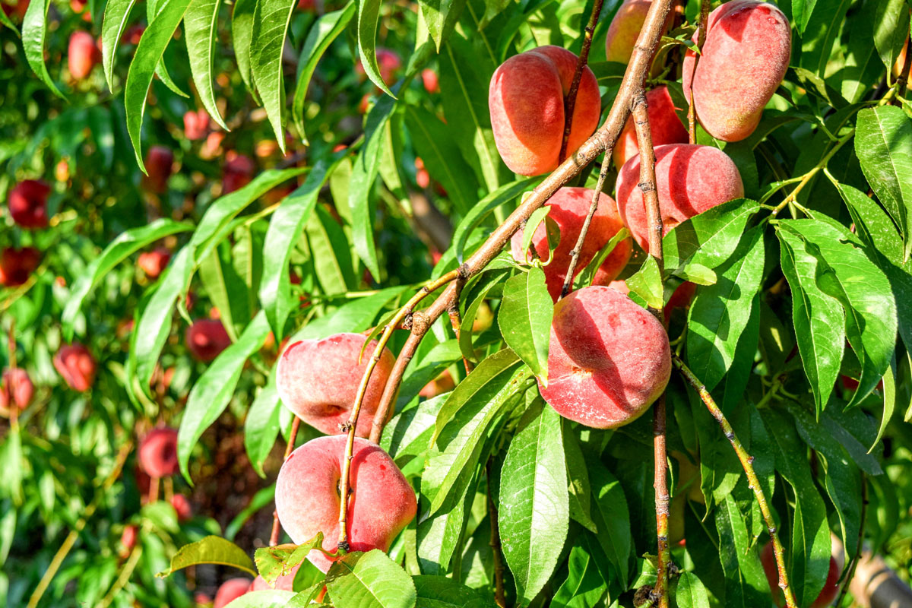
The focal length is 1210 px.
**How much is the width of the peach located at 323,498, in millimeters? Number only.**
67

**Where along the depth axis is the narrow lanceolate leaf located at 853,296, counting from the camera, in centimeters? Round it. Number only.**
52

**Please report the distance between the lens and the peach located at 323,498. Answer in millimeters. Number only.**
568

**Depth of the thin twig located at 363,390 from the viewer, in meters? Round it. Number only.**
0.55

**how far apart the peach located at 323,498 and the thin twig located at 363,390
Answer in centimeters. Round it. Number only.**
6

